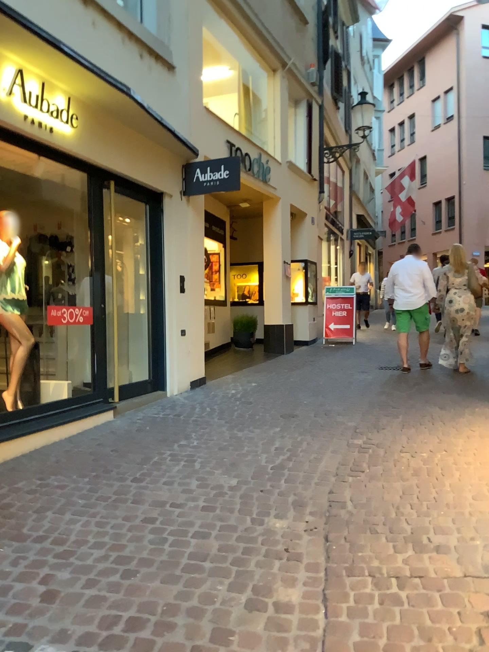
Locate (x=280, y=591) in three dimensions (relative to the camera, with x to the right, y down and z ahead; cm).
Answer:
(15, 114, 227)

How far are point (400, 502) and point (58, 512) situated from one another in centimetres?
192

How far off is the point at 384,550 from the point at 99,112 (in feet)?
13.6

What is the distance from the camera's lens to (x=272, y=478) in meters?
3.52

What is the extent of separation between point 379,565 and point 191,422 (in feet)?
8.91

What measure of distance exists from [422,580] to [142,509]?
60.1 inches

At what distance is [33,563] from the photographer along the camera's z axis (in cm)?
248

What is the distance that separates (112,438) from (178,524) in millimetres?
1732

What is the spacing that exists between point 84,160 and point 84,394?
2.09 metres

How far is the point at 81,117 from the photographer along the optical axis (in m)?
4.55

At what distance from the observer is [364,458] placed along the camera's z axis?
385 cm

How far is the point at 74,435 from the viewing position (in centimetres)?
445

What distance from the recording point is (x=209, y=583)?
2.33 metres

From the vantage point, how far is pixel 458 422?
4.52 meters

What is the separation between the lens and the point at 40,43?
3705mm

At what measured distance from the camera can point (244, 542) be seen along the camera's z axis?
105 inches

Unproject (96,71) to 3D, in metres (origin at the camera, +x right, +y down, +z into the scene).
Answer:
(-1.13, -1.90, 4.16)

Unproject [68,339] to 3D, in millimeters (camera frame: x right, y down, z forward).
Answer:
(-1580, 180, 4895)
